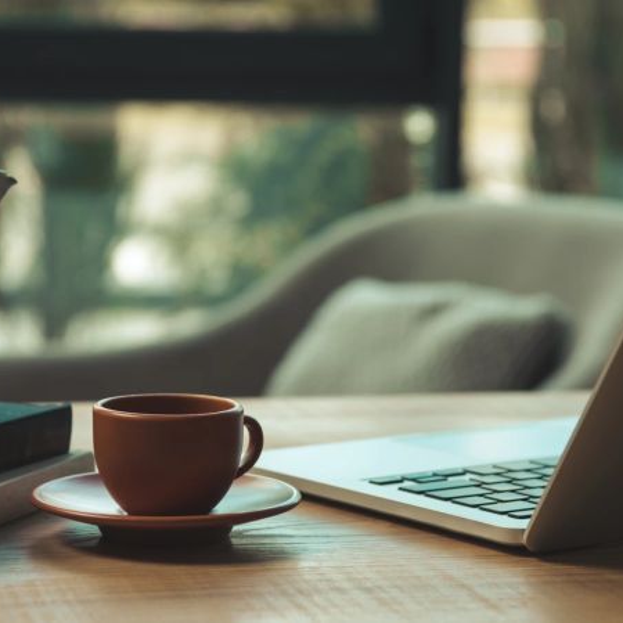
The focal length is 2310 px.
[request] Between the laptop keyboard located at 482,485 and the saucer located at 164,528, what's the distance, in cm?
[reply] I'd say 22.0 centimeters.
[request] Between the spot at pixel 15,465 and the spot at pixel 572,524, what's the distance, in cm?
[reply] I'd say 32.0 centimeters.
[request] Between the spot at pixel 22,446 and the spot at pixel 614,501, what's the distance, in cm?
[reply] I'd say 33.8 centimeters.
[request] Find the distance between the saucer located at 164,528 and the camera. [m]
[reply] The camera is 1.182 meters from the saucer located at 164,528.
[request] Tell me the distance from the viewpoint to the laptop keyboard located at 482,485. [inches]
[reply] About 51.6 inches from the camera.
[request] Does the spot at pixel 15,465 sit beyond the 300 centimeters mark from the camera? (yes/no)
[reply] no
